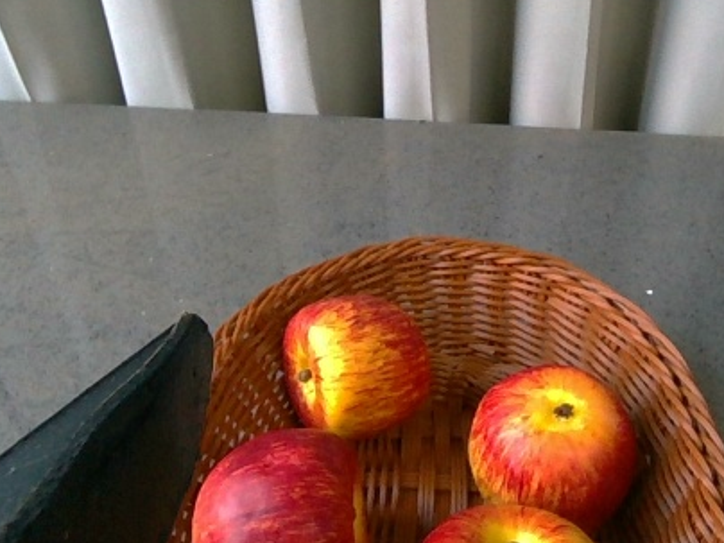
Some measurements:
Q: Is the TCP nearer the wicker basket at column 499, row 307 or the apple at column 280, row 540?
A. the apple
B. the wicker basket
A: A. the apple
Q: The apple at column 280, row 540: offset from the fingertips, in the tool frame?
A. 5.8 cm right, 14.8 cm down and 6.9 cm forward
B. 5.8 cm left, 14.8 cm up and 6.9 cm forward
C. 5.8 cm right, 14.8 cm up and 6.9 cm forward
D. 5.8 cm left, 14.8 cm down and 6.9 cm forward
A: D. 5.8 cm left, 14.8 cm down and 6.9 cm forward
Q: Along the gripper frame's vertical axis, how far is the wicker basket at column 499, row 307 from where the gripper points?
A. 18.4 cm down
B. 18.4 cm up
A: A. 18.4 cm down
